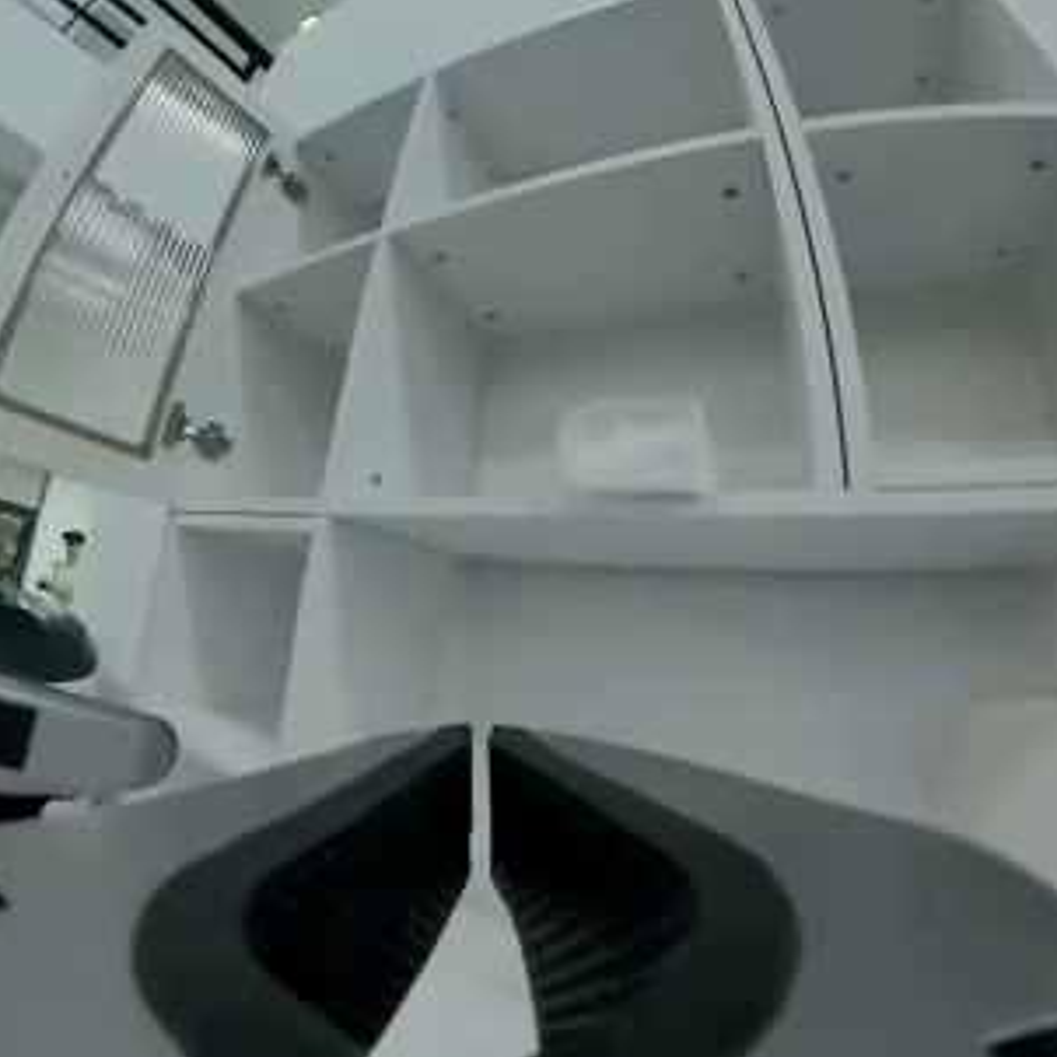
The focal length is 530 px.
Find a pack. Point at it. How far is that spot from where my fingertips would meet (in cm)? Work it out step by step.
Where the fingertips would meet: at (439, 731), depth ≈ 10.7 cm
Pack: at (638, 446), depth ≈ 32.8 cm
Ahead = object depth - fingertip depth = 32.8 - 10.7 = 22.1 cm
Right of the fingertips ≈ 11.3 cm
Down from the fingertips ≈ -7.6 cm
Straight-line distance = √(ahead² + right² + down²) = √(22.1² + 11.3² + (-7.6)²) = 26.0 cm
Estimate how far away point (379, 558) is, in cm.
53.3
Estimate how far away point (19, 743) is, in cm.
11.5
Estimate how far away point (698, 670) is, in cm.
50.1
